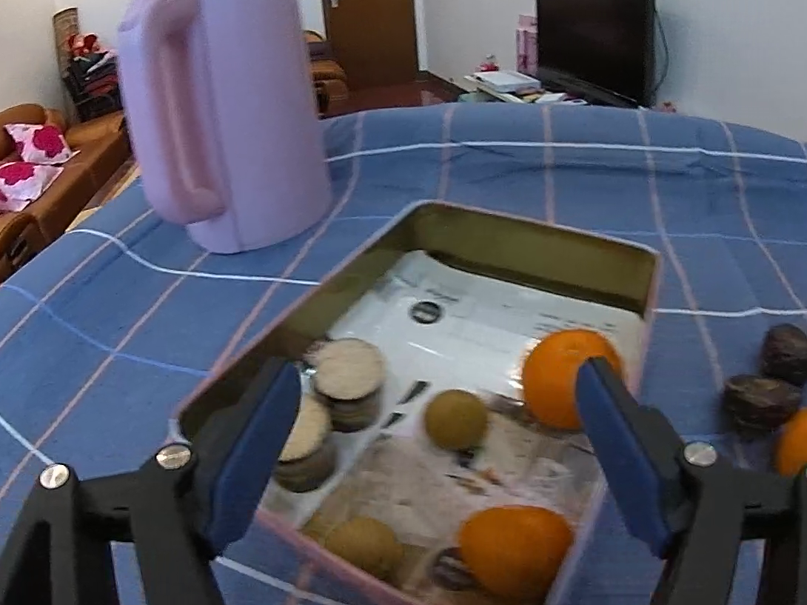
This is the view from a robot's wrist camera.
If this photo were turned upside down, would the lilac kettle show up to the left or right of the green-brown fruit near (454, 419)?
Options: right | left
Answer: right
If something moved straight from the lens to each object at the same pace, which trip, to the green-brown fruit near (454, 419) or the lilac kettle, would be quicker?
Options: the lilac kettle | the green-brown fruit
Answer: the green-brown fruit
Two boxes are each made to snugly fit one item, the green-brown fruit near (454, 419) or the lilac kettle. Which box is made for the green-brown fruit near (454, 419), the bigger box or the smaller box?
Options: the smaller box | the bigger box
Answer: the smaller box
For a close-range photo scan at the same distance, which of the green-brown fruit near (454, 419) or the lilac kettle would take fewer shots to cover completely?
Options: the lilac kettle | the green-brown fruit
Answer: the green-brown fruit
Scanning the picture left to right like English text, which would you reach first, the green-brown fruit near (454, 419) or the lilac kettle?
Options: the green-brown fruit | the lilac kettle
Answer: the lilac kettle
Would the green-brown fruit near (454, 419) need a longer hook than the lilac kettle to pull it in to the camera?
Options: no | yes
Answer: no
